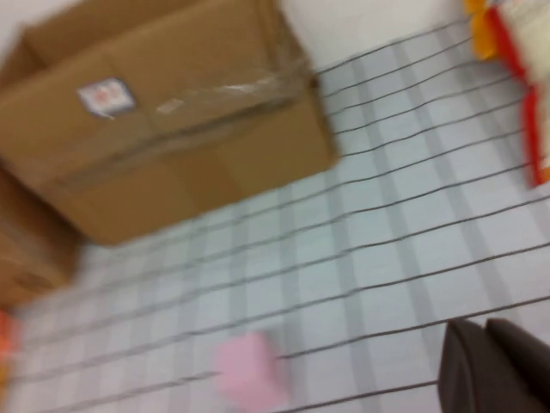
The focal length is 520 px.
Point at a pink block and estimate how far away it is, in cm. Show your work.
Location: (250, 371)
Opposite edges: (218, 385), (276, 366)
Span in pixels = √((276 − 218)² + (385 − 366)²) = 61 px
Real span ≈ 4.3 cm
Distance = focal length × real span ÷ span in pixels = 520 × 4.3 ÷ 61 = 36.7 cm
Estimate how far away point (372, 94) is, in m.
0.555
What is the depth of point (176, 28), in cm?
38.5
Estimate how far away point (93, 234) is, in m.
0.544
